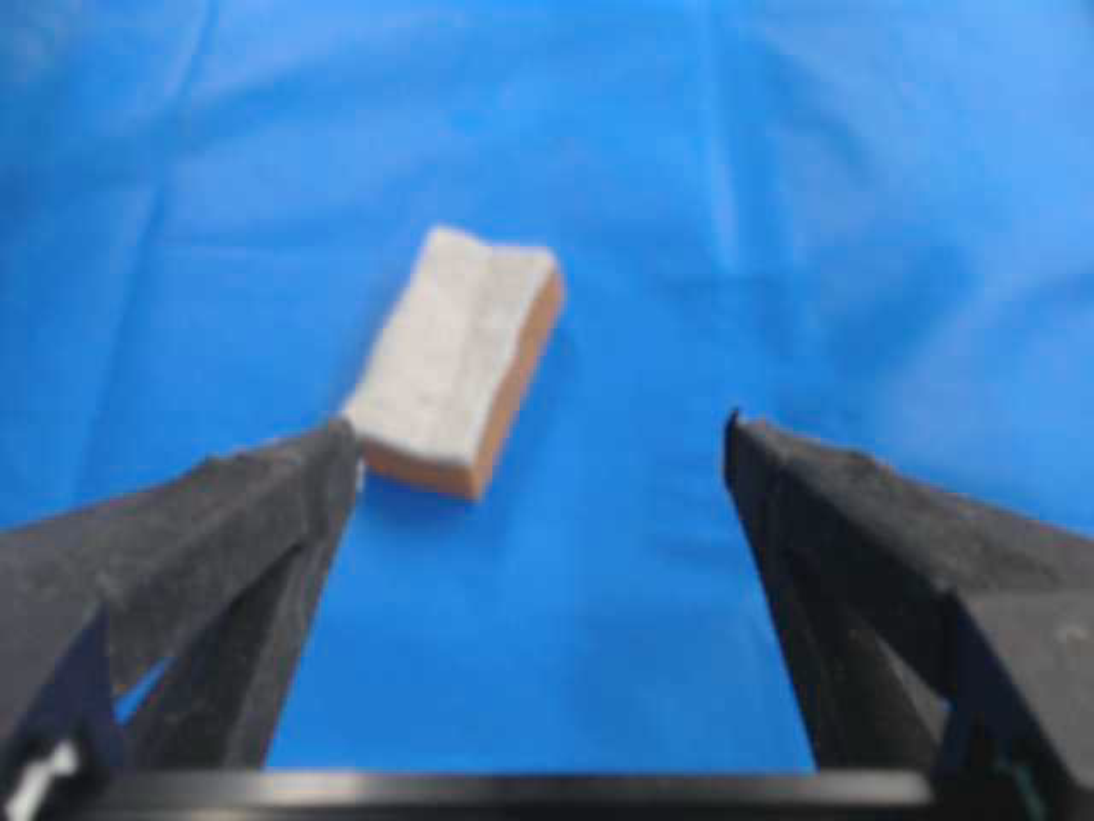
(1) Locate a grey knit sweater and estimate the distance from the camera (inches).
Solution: Not in the image
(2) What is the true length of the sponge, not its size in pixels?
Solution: 4.2 inches
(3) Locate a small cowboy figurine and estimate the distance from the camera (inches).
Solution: Not in view
